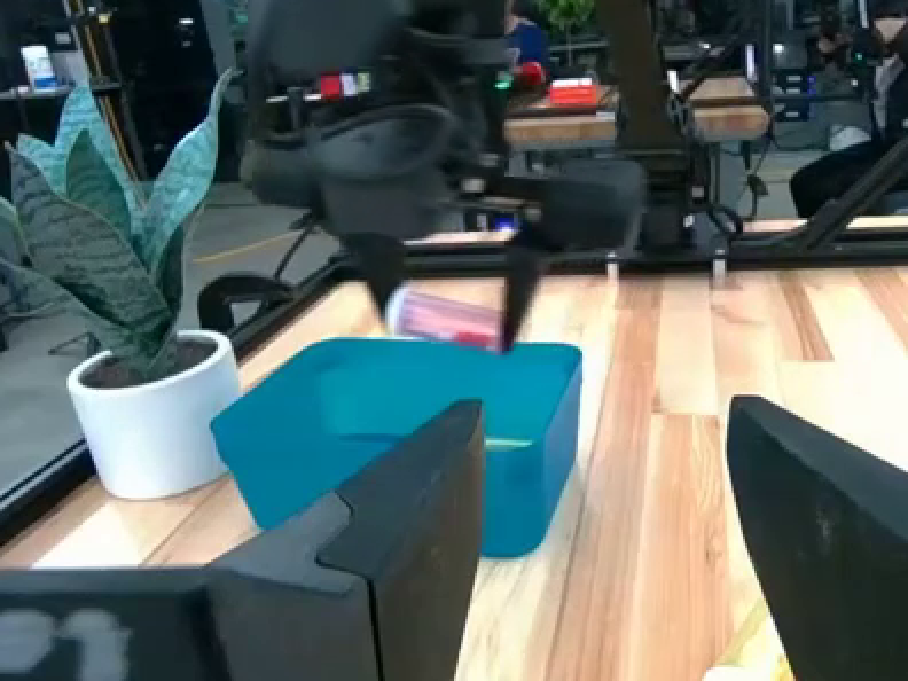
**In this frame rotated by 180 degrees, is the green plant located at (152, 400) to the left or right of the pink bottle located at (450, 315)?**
right

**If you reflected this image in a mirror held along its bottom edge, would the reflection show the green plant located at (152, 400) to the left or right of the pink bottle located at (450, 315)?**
left

